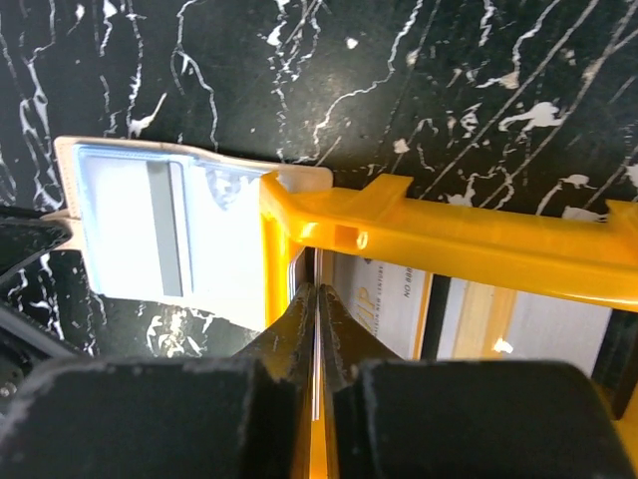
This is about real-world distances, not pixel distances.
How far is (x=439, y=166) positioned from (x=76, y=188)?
0.201 m

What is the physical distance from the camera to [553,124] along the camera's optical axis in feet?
0.494

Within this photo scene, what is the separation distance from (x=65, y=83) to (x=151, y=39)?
0.072 m

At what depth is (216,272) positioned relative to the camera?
0.228 m

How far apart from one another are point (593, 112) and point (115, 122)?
0.239 meters

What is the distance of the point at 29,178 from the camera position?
272 mm

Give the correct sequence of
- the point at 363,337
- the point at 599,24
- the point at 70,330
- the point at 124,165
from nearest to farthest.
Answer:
the point at 363,337 → the point at 599,24 → the point at 124,165 → the point at 70,330

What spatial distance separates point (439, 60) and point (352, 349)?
12.7cm

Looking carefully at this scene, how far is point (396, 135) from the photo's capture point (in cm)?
17.3

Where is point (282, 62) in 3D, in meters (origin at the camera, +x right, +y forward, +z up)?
(-0.019, 0.180, 0.084)

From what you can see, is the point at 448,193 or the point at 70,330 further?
the point at 70,330

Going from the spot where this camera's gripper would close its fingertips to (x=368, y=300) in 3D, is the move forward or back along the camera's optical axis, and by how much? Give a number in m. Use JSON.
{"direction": "forward", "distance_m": 0.041}

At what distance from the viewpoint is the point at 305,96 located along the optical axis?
0.596 feet

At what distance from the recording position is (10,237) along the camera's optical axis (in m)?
0.211

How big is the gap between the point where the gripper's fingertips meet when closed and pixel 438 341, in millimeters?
75

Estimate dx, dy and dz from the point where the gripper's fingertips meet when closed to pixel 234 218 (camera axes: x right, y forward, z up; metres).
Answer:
(-0.045, 0.059, 0.033)

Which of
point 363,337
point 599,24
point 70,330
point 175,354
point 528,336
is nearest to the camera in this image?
point 363,337

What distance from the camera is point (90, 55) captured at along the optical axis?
0.217 meters

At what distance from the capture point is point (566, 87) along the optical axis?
145mm

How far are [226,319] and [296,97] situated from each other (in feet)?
0.476

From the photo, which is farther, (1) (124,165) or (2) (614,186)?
(1) (124,165)

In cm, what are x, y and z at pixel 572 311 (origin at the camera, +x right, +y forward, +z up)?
(10.4, 16.1, -2.8)

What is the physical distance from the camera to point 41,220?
0.738 feet

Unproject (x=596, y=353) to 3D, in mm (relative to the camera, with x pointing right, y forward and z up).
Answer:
(117, 166, -47)

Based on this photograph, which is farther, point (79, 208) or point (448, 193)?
point (79, 208)

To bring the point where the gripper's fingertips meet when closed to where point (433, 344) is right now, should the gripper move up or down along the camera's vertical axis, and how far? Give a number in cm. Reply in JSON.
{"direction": "down", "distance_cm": 3.0}

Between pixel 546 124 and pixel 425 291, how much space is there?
0.277 ft
